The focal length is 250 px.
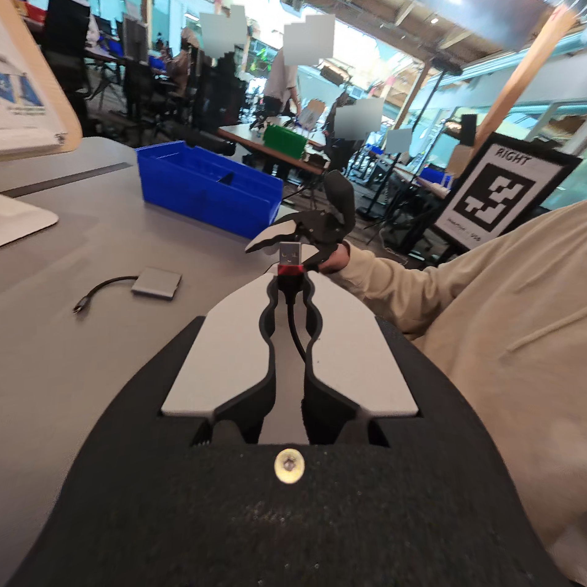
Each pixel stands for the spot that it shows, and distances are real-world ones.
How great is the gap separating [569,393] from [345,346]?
1.322ft

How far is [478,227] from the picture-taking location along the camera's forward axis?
0.752 meters

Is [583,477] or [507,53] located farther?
[507,53]

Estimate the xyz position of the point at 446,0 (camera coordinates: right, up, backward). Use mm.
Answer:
(1807, 3448, -2921)

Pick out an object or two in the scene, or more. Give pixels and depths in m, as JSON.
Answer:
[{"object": "red-and-black plug", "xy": [289, 259], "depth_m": 0.140}]

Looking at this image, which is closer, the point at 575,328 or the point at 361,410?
the point at 361,410

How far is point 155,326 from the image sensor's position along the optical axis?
318 mm

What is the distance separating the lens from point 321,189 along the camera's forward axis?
4.324 metres

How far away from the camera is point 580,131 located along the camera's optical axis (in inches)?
124.22

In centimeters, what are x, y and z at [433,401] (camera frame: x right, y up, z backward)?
(3.7, -2.8, -6.5)

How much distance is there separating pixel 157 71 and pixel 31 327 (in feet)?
15.007

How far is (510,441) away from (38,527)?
495 mm

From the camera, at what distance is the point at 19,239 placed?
0.351 metres

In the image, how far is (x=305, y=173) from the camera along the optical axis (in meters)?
3.770

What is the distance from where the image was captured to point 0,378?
22.2cm

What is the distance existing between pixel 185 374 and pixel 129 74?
393.9 centimetres

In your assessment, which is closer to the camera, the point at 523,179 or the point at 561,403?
the point at 561,403

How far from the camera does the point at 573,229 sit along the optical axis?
0.385 m
